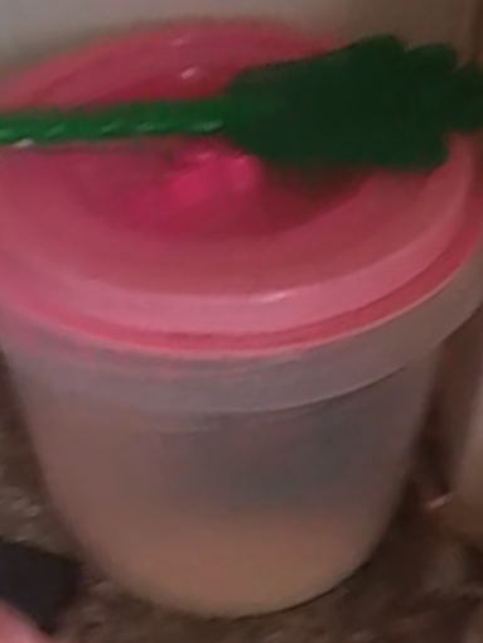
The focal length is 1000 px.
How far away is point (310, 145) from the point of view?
52.3 centimetres

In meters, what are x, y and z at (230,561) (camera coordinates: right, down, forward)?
(-0.007, 0.154, 0.633)

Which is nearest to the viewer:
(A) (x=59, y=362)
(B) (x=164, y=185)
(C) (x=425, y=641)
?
(A) (x=59, y=362)

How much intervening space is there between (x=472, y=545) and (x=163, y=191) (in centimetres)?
30.7

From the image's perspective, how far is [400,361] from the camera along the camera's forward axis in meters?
0.469

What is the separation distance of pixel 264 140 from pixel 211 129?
2.8 centimetres

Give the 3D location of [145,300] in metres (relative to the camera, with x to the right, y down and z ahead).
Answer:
(-0.042, -0.009, 0.440)

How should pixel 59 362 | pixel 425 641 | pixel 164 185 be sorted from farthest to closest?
pixel 425 641
pixel 164 185
pixel 59 362

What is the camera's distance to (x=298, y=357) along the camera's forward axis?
1.467ft

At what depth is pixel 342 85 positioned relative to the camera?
54.4 centimetres

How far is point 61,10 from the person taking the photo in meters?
0.767

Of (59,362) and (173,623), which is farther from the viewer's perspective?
(173,623)

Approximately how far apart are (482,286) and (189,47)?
24.1 centimetres

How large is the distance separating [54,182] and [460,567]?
1.157 feet

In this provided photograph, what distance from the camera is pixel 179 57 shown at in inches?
23.91

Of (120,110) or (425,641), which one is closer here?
(120,110)

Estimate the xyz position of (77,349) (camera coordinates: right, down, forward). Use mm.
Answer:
(-74, 13, 450)

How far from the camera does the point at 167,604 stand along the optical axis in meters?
0.639

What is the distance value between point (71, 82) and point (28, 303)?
6.91 inches

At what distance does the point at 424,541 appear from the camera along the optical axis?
628mm

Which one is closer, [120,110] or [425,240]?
[425,240]

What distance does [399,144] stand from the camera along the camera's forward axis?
0.538m

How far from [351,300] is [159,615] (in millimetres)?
298
